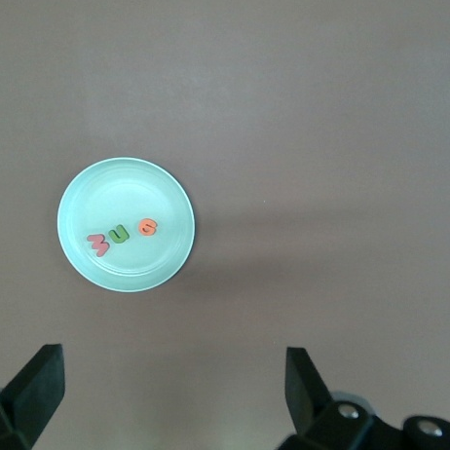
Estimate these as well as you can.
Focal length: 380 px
Side offset from my fingertips to the blue plate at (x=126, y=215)?
A. right by 10.0 cm
B. left by 10.0 cm
Answer: B
Before grasping, in my camera's picture, do I need to go up or down to point straight at the blue plate?
A. up
B. down
Answer: A
How far ahead of the fingertips is the blue plate, measured along the gripper's pointing direction?
A. 40.6 cm
B. 61.9 cm
Answer: A
